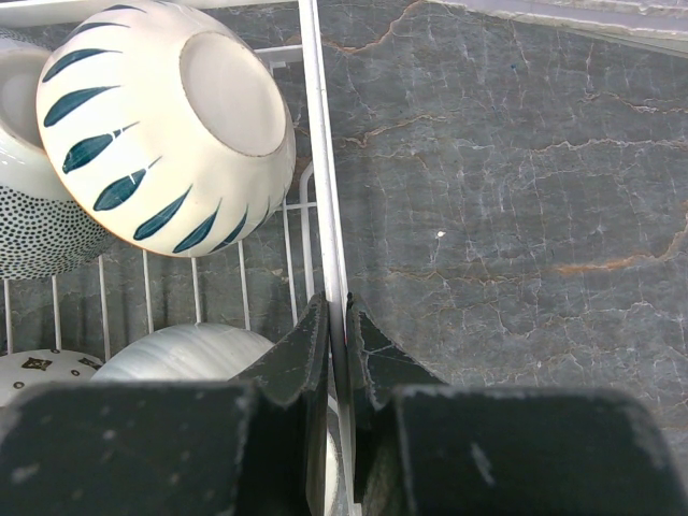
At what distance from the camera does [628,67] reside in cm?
29.1

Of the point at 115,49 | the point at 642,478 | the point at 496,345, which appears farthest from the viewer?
the point at 496,345

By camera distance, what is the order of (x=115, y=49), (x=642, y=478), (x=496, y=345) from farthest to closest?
(x=496, y=345)
(x=115, y=49)
(x=642, y=478)

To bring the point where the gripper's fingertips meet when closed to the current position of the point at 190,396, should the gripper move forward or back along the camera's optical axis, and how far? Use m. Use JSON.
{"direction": "back", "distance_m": 0.115}

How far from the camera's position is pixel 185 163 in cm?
14.7

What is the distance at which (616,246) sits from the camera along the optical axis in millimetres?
281

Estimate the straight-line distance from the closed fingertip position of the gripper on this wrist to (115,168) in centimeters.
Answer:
9.0

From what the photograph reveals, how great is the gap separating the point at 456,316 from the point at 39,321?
274 mm

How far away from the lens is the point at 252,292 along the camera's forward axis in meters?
0.28

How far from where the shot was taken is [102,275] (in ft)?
0.90

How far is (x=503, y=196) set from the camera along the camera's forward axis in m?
0.28

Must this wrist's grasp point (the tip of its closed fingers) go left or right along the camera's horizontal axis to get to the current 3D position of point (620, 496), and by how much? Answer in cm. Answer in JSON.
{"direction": "right", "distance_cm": 2.2}

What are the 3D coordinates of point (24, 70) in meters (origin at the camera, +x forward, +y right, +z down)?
(0.156, -0.120, -0.071)

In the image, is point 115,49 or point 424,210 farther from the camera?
point 424,210

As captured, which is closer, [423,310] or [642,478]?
[642,478]

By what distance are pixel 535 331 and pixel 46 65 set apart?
29.2 cm

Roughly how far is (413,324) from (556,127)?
0.549ft

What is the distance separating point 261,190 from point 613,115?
0.26 m

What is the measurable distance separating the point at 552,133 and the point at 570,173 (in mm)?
30

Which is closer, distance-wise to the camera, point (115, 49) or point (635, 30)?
point (115, 49)

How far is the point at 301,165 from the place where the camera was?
28.2 cm

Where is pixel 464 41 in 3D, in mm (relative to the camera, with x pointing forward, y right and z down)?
(291, 84, -152)

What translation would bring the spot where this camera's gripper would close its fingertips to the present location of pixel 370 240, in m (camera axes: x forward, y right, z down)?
(0.130, 0.019, -0.029)

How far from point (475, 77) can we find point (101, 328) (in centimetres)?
30.3

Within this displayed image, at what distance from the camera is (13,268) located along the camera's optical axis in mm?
176

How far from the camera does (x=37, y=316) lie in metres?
0.27

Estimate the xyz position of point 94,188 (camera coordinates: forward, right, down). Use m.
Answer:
(0.144, -0.086, -0.024)
